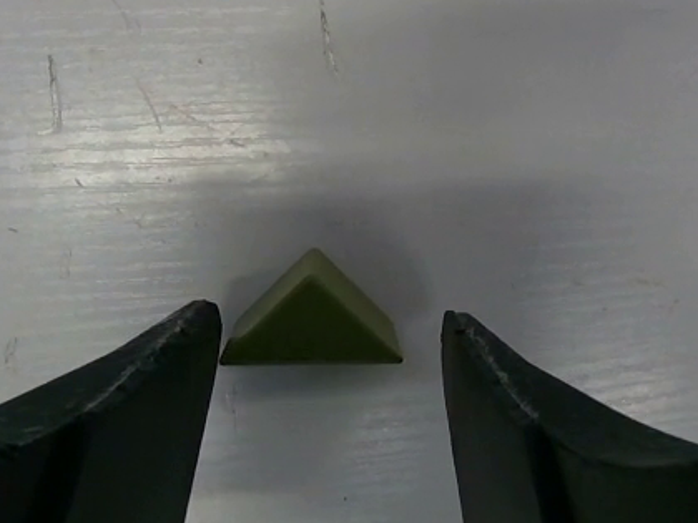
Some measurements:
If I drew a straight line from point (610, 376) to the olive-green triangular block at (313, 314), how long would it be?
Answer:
The distance separating point (610, 376) and the olive-green triangular block at (313, 314) is roughly 8.7 centimeters.
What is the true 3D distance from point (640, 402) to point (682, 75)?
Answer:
In the real scene, point (640, 402) and point (682, 75) are separated by 8.4 centimeters, point to point.
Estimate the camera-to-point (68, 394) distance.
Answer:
Looking through the camera, point (68, 394) is about 9.2 centimeters away.
